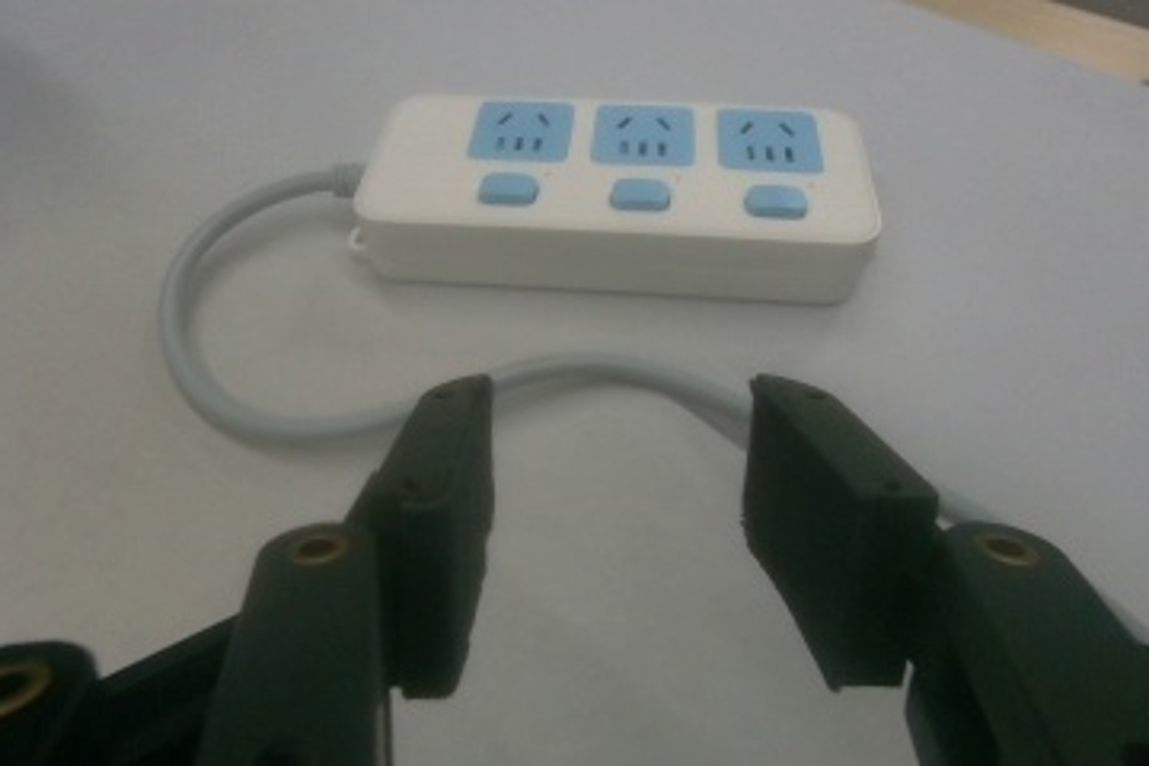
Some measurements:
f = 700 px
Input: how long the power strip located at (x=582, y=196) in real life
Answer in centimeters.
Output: 16.4
